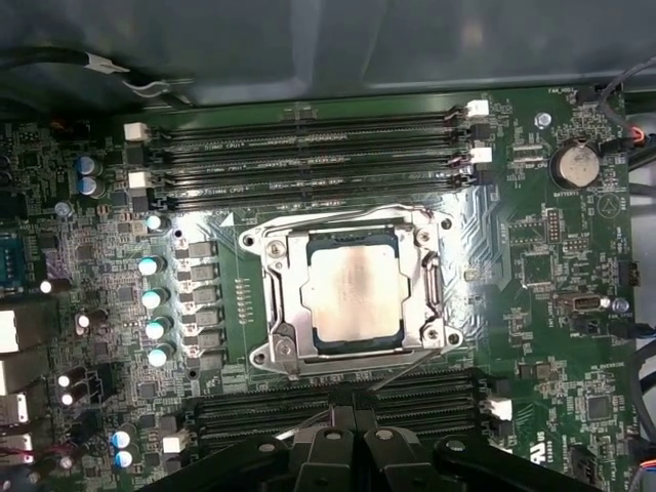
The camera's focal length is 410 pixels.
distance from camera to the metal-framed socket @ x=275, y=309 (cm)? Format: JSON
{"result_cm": 19.0}
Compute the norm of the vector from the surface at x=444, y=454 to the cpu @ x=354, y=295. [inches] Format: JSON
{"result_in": 3.6}
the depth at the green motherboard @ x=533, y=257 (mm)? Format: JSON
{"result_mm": 202}
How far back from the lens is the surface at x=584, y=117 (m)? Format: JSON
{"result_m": 0.201}
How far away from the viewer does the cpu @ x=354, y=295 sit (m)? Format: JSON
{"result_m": 0.188}
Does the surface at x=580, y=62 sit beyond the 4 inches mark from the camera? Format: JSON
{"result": true}
